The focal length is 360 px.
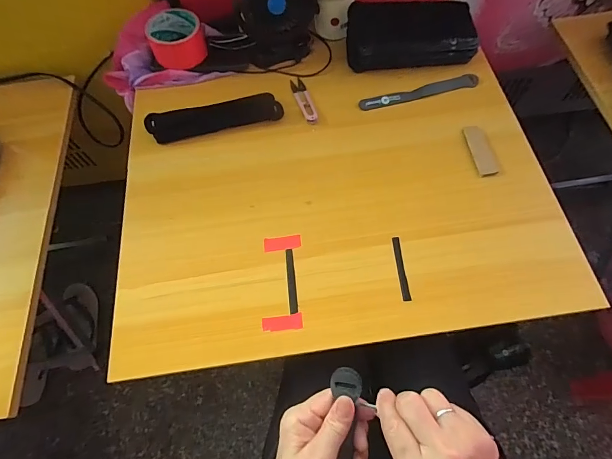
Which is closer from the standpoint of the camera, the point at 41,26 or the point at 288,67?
the point at 288,67

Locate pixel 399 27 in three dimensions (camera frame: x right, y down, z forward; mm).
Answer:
(171, -369, 652)

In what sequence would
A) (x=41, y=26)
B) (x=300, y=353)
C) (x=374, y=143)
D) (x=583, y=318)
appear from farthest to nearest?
(x=583, y=318), (x=41, y=26), (x=374, y=143), (x=300, y=353)

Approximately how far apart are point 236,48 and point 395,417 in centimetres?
60.8

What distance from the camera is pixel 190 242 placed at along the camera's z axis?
0.494 metres

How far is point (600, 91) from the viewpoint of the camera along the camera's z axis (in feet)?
1.994

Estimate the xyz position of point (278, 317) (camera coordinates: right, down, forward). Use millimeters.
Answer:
(-32, 106, 437)

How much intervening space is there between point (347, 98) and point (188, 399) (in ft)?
2.678

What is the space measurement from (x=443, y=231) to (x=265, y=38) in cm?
43.2

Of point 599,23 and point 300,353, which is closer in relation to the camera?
point 300,353

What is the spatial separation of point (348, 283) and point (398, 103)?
305mm

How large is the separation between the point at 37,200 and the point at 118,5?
43.6 cm

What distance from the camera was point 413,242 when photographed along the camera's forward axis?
0.483m

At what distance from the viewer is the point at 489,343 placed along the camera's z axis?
2.788ft

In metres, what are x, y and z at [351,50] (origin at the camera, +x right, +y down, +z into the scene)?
(0.078, -0.304, 0.608)

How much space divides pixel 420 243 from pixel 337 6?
42.1 centimetres

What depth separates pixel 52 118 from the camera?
84.1cm

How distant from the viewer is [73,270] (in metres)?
1.061

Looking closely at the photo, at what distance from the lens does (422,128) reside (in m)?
0.538

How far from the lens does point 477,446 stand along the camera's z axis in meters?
0.266

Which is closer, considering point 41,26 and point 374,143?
point 374,143

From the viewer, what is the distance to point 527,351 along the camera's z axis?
0.882m

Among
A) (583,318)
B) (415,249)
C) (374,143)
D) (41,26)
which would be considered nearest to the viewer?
(415,249)
